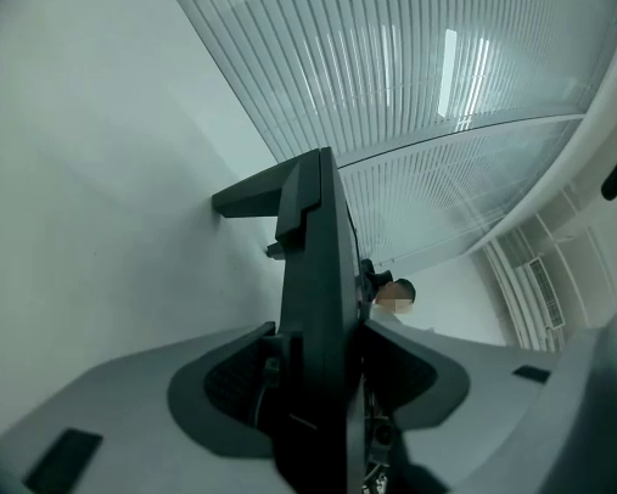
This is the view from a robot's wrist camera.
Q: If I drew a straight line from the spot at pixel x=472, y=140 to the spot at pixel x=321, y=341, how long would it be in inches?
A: 30.5
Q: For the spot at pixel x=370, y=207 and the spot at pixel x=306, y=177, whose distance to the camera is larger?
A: spot at pixel x=370, y=207
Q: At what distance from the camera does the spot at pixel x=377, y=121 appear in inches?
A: 14.9
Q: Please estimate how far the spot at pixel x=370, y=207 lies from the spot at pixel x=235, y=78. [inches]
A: 24.1
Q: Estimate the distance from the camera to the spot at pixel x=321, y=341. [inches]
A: 3.3
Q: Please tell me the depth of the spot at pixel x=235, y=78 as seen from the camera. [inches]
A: 9.8
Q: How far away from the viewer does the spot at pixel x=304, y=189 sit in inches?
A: 4.5
